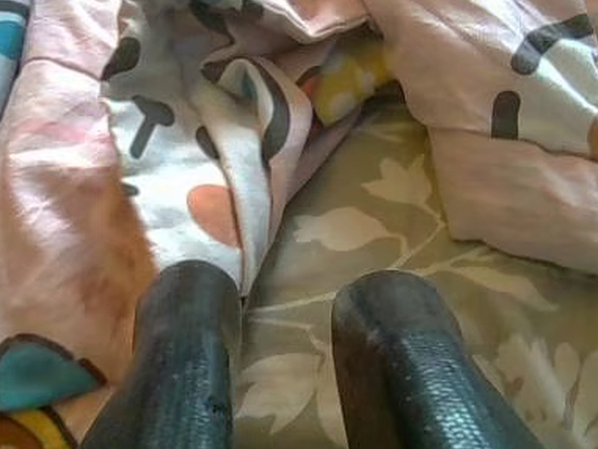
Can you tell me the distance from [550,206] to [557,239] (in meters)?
0.014

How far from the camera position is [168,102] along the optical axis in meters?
0.266

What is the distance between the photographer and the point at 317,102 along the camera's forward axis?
0.302 metres

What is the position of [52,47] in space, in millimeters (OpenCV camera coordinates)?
(-128, -92, 320)

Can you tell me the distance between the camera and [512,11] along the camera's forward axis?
0.888ft

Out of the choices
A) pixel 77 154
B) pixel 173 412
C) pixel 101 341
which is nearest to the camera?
pixel 173 412

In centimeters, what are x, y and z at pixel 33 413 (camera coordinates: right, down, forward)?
(-11.2, 8.0, 25.2)

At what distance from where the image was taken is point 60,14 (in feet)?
1.112

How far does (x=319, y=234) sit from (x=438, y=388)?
0.227 meters

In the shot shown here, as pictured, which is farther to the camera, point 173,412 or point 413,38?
point 413,38

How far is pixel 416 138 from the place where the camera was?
0.313 metres

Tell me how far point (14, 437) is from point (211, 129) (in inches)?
6.19

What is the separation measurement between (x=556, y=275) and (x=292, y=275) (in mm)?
111

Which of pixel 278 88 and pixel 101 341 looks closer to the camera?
pixel 101 341

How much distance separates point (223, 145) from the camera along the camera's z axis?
26.9cm

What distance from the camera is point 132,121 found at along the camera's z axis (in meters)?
0.248

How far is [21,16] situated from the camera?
37.0 centimetres

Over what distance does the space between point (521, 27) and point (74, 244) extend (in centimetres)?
20.6

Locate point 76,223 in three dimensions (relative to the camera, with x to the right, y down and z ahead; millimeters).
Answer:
(-97, 0, 264)

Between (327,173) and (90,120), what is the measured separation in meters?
0.117

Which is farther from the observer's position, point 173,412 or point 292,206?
point 292,206

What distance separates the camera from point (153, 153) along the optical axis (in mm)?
249

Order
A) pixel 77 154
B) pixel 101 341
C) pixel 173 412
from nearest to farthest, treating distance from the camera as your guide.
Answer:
pixel 173 412 < pixel 101 341 < pixel 77 154
